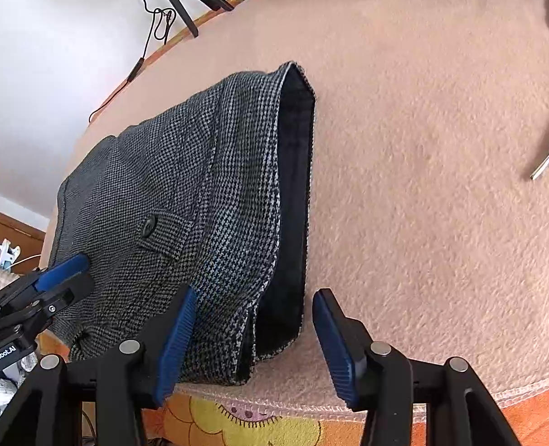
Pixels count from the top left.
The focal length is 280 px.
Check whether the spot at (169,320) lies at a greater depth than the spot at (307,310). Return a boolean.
false

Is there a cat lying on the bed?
No, there's no cat.

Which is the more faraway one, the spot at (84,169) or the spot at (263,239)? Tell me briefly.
My answer is the spot at (84,169).

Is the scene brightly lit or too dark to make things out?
The scene is brightly lit and easy to make out.

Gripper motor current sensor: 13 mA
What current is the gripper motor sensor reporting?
The gripper motor sensor is reporting 13 mA.

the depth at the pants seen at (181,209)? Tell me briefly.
Maybe 17 cm.

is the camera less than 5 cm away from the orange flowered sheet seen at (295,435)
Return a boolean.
false

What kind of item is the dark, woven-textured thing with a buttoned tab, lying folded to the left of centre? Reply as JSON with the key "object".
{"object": "folded garment"}

